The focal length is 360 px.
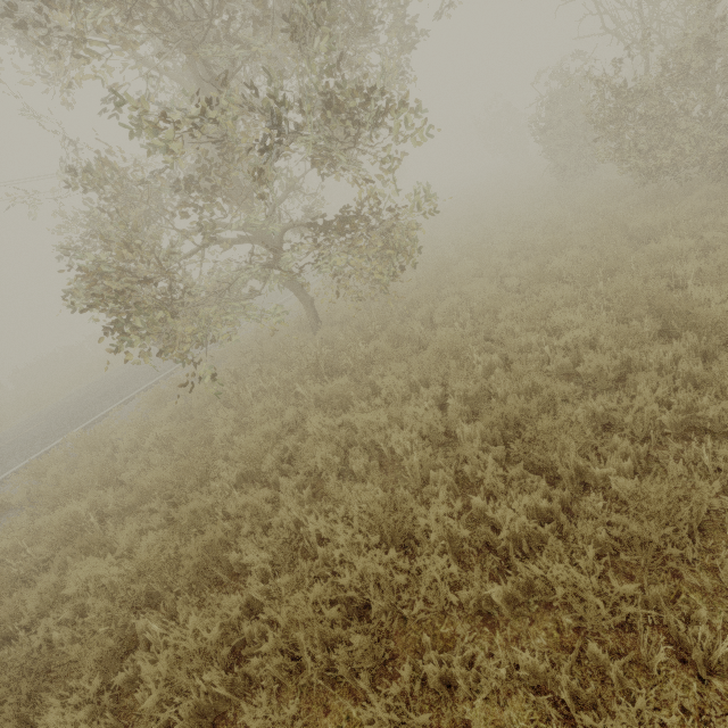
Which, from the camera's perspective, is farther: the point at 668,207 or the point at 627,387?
the point at 668,207

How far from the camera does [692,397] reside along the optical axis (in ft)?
12.3

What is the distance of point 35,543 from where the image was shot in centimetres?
616

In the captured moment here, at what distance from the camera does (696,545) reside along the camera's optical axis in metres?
2.90

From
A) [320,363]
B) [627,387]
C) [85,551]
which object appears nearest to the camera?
[627,387]

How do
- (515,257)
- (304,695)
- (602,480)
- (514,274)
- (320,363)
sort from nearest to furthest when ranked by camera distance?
(304,695) → (602,480) → (320,363) → (514,274) → (515,257)

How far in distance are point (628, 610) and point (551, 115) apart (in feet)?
60.1

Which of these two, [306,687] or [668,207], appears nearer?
[306,687]

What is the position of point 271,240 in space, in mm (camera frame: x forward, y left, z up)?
(9922, 2527, 3364)

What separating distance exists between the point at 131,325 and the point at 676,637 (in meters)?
7.33

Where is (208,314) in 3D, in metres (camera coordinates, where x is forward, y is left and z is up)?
(6.80, 2.90, 0.93)

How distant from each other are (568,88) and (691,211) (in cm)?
1033

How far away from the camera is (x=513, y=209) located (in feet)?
49.8

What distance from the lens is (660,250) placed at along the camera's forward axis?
6621 millimetres

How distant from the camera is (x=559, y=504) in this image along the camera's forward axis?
3578 mm

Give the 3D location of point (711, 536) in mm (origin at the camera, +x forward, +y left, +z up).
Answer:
(2959, -2825, -1401)

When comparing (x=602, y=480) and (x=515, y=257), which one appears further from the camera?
(x=515, y=257)

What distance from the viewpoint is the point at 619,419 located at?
13.4 ft

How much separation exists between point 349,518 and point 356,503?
180 mm

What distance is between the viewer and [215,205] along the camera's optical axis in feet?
23.1

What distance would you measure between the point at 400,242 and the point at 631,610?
6.57 m
